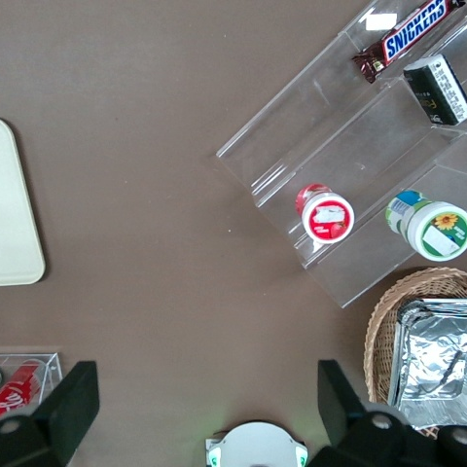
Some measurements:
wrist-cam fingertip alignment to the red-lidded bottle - Right 107 millimeters / up 43 millimeters.
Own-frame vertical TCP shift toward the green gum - Up.
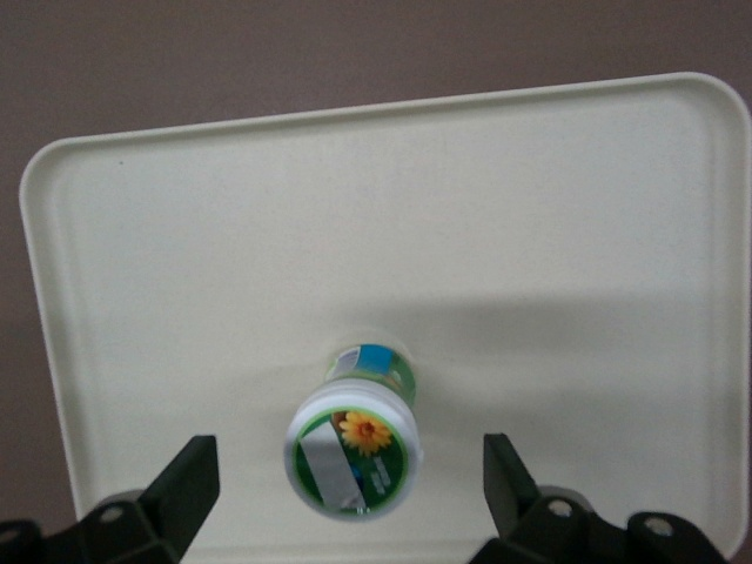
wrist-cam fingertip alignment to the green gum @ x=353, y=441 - Left 1 millimeter / down 11 millimeters.
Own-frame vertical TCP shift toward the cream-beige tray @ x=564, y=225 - Up.
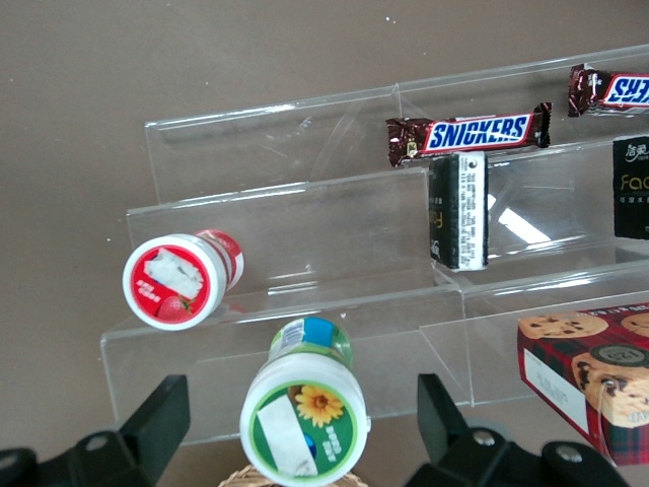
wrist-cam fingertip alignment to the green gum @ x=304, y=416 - Left 0 millimeters / down 19 millimeters.
